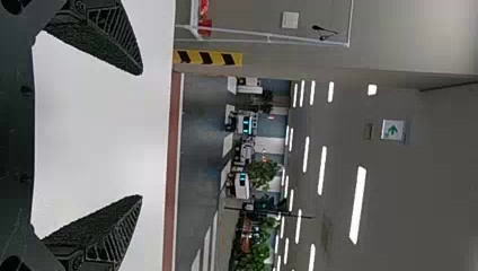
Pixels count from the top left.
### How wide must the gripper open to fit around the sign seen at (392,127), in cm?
24.8 centimeters

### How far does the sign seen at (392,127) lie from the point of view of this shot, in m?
2.802 meters

